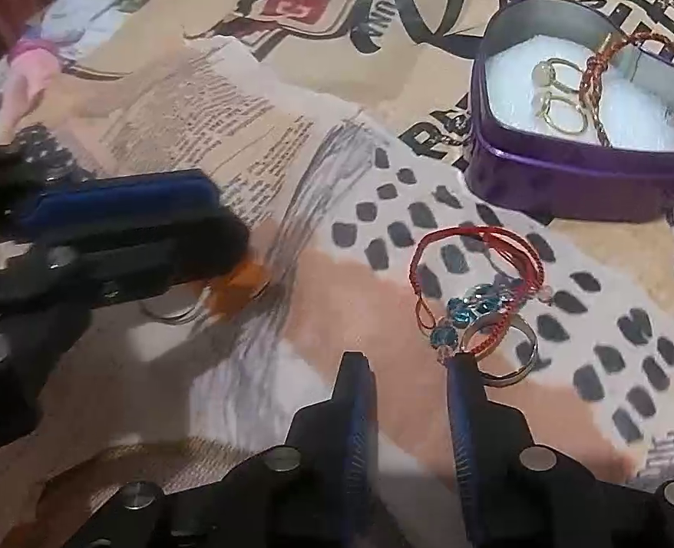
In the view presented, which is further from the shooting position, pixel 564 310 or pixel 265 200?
pixel 265 200

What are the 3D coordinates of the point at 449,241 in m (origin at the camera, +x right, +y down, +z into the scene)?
(0.035, -0.010, 0.146)

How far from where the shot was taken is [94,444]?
125mm

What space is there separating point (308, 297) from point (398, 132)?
0.269 feet

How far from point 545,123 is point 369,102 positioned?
0.262ft

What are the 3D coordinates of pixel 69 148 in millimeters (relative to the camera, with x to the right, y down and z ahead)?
(-146, -64, 220)

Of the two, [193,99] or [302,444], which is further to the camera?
[193,99]

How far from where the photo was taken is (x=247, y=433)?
0.120 m

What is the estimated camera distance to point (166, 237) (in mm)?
104

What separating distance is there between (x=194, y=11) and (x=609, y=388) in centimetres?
33.2

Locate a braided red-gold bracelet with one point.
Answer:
(616,67)

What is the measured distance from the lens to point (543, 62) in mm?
153

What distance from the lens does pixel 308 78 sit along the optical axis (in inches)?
8.52

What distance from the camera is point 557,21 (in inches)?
6.57

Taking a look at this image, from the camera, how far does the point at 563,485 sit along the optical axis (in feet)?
0.217

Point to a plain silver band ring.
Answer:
[513,351]

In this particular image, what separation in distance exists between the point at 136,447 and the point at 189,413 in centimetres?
2.0

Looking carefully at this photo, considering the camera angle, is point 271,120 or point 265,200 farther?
point 271,120

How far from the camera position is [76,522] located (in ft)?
0.371
